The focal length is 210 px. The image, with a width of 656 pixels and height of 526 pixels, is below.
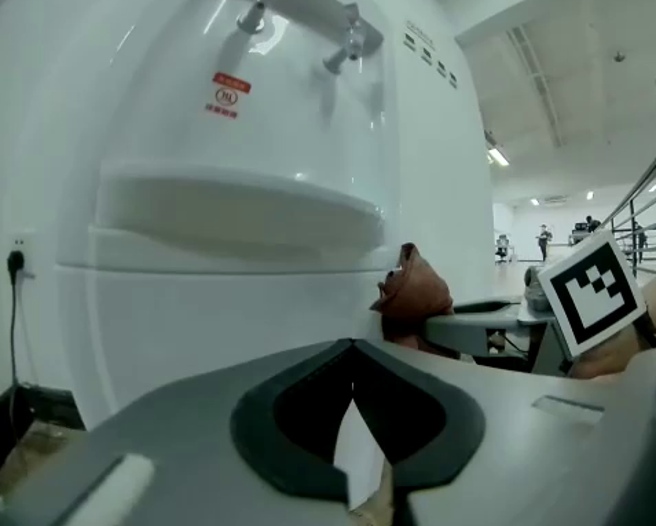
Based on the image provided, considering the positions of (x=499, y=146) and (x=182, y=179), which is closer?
(x=182, y=179)

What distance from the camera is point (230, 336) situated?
12.9 cm

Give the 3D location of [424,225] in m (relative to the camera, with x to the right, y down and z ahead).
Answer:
(0.335, -0.129, 0.667)

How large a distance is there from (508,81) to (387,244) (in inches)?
168.44

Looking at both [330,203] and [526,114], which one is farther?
[526,114]

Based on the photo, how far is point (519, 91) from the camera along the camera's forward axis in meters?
1.924

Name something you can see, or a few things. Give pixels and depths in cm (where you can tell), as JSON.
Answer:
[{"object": "cloth", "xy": [413, 292], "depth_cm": 17.4}, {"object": "wall socket", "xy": [17, 260]}]

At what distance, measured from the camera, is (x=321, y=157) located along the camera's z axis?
191 millimetres

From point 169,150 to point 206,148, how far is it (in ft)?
0.093

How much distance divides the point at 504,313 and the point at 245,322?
21.3cm

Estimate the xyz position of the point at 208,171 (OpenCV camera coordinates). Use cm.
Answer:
(-6.1, -4.4, 9.2)

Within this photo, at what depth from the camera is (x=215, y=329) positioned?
0.406 ft

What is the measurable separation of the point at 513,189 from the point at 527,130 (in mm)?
2258

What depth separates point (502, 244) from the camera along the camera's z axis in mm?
5530

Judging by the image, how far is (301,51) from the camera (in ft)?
0.547

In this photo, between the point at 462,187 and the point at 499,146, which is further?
the point at 499,146

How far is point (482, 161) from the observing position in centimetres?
94.7

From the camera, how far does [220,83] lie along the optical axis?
0.437ft
